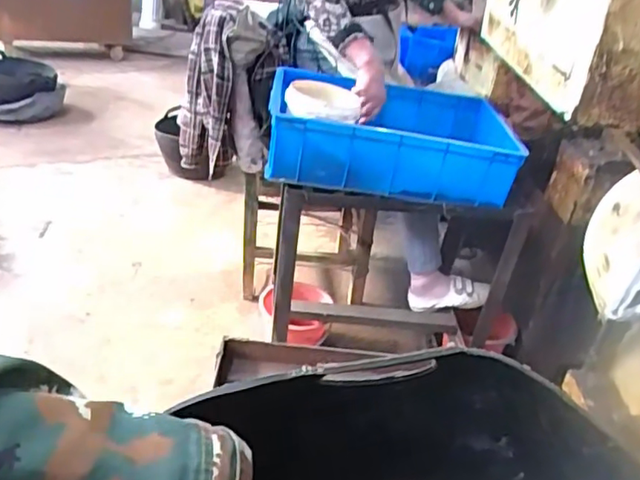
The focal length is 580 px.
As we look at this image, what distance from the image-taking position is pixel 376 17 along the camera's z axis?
148.7 cm

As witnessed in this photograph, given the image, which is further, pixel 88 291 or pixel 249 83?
pixel 88 291

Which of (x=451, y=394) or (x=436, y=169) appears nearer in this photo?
(x=451, y=394)

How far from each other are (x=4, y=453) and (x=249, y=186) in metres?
1.489

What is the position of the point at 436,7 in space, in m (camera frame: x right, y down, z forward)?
(0.351, -0.701, 1.762)

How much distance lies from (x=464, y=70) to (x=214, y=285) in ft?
3.445

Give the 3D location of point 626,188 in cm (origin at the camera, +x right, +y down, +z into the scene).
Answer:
(37.4, -6.3, 71.3)

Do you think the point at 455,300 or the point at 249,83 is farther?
the point at 455,300

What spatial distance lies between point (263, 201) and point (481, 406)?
1.747 m

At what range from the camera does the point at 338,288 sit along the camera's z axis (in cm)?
205.5

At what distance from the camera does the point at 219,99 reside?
58.55 inches

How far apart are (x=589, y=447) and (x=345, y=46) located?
102.8 centimetres

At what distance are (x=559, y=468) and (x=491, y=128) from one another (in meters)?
1.043

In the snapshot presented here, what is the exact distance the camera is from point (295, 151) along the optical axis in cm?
116.9

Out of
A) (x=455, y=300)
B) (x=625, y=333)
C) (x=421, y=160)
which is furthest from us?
(x=455, y=300)

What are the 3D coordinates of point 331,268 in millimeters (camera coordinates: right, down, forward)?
(40, 98, 2005)

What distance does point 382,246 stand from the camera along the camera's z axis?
8.735 ft

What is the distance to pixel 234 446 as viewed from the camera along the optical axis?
1.298 feet

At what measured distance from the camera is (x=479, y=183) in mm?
1212

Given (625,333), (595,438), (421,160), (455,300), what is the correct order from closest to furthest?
(595,438), (625,333), (421,160), (455,300)

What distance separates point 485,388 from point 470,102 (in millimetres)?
1093

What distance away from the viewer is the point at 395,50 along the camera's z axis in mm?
1565

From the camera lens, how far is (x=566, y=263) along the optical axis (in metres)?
1.568
